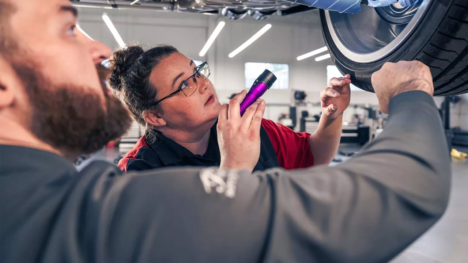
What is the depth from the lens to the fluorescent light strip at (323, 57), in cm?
659.0
